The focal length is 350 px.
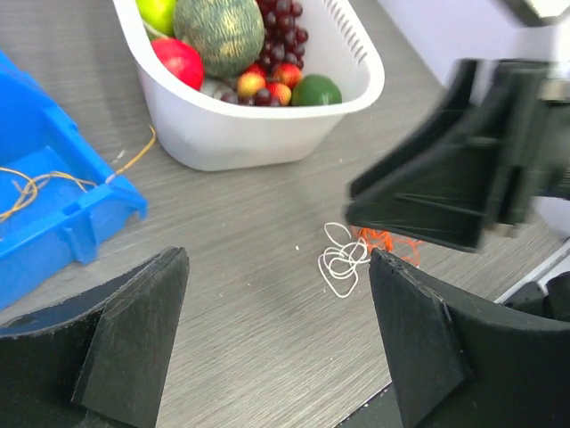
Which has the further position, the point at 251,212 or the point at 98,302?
the point at 251,212

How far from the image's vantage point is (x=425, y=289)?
0.321 feet

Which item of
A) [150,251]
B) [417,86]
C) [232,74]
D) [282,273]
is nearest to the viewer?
[150,251]

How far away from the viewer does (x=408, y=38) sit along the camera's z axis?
79.5 cm

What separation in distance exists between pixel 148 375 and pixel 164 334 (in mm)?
16

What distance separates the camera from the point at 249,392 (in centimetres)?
34.5

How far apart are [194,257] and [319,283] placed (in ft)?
0.50

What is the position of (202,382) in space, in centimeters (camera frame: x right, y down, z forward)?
(-8.0, 16.1, 33.4)

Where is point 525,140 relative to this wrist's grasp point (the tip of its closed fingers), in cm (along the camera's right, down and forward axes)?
(12.1, -5.5, 2.0)

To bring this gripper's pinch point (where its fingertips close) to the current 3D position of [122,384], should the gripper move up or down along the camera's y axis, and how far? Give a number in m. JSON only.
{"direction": "down", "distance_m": 0.025}

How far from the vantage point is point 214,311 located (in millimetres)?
368

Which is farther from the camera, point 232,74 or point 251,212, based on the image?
point 232,74

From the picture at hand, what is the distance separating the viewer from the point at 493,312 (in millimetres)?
81

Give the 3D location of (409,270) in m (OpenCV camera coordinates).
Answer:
(0.041, 0.018, 0.115)

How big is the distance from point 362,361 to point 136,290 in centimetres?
36.3

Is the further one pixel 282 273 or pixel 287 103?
pixel 287 103

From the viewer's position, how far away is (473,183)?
0.20 m

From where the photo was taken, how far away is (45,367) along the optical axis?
0.06 m

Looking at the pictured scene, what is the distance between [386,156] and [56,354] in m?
0.23

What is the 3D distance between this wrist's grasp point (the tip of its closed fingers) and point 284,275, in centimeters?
27.1

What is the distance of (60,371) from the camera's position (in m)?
0.06

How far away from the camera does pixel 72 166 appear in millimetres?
368

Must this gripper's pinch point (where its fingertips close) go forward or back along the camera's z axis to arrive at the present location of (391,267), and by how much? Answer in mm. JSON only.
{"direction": "back", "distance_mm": 28}

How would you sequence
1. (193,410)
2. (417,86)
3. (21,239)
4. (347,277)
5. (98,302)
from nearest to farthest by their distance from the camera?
(98,302)
(21,239)
(193,410)
(347,277)
(417,86)

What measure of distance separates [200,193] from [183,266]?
290mm

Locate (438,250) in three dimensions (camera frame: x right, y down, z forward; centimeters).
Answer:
(23.0, 5.2, 52.5)

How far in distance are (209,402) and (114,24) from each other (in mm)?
513
